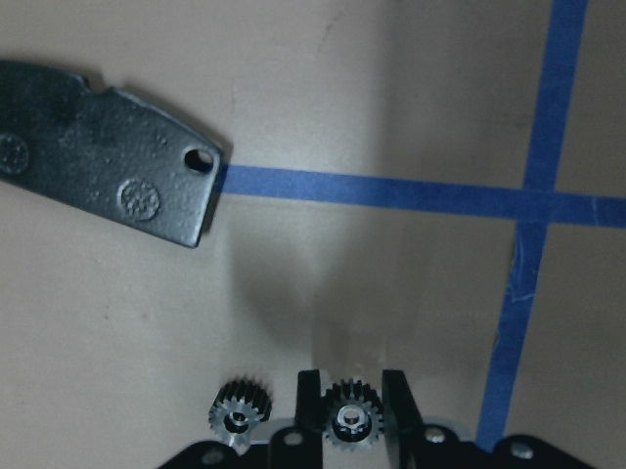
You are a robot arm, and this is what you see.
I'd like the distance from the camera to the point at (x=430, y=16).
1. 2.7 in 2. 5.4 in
2
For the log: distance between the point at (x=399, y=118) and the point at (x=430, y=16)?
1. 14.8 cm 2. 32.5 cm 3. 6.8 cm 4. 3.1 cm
4
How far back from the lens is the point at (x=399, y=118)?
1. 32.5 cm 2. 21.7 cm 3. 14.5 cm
3
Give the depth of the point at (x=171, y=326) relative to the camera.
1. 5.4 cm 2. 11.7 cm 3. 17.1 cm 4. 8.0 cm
3
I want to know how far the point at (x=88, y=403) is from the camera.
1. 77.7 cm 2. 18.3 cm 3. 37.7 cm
2
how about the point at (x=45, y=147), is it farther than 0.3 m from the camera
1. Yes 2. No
2
